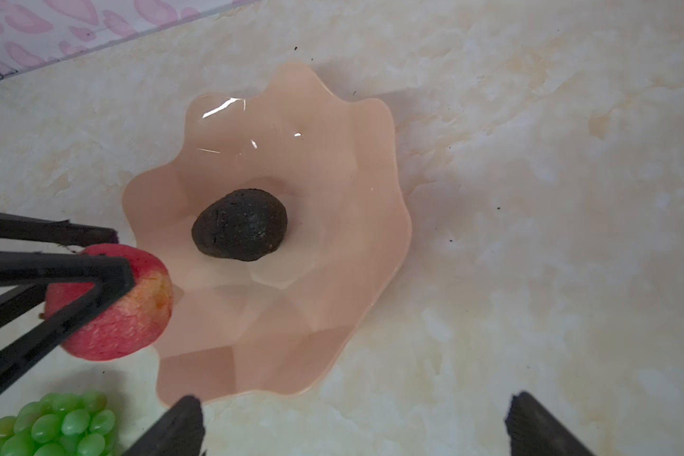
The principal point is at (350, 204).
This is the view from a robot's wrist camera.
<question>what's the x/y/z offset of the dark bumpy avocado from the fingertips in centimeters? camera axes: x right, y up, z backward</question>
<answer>(-8.2, 3.7, -17.2)</answer>
